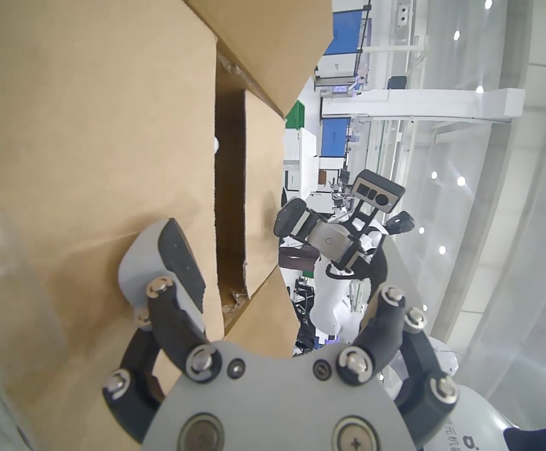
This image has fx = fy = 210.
less depth (the point at <445, 83> vs the point at <65, 197>): point at <65, 197>
less depth (the point at <428, 139> vs the point at <129, 56>): point at <129, 56>
less depth (the point at <440, 293> vs the point at <127, 177>): point at <127, 177>
distance from camera to the point at <325, 36> (mm): 223
range the point at <65, 197> to the point at <445, 83> (mm): 6447
distance from the point at <325, 36> to the point at <129, 56> (mm): 238
